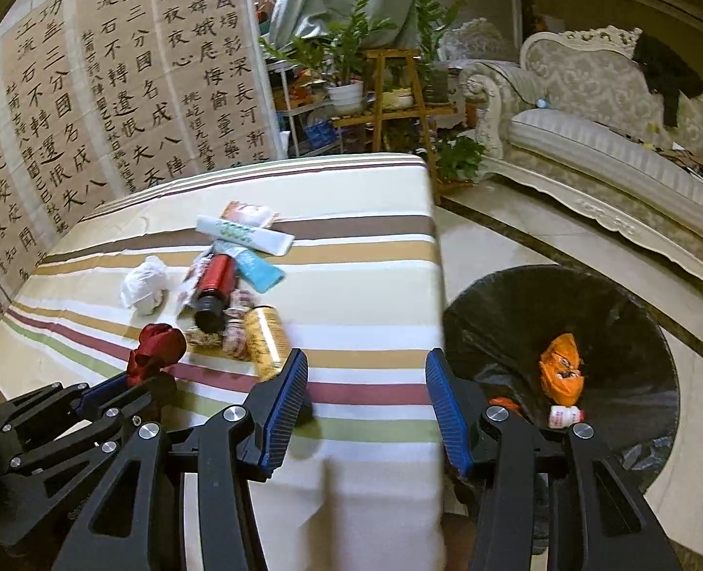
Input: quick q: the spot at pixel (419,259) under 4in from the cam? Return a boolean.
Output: false
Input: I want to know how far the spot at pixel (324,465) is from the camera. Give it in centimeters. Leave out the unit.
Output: 12.2
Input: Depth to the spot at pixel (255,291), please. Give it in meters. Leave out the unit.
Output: 0.216
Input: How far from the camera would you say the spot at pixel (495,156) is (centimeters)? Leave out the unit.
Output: 134.6
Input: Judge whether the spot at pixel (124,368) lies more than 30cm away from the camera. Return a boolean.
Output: false
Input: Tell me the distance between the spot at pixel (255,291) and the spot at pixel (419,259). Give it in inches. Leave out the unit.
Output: 4.9
